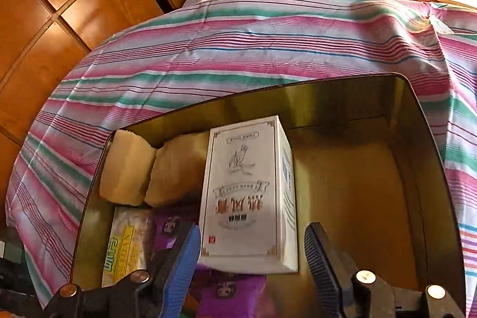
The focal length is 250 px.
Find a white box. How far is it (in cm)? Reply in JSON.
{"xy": [251, 198], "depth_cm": 14.4}
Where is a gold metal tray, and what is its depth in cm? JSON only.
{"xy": [418, 170], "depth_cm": 14.8}
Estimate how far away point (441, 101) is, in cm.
16.3
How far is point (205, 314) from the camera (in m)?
0.14
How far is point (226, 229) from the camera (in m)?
0.14
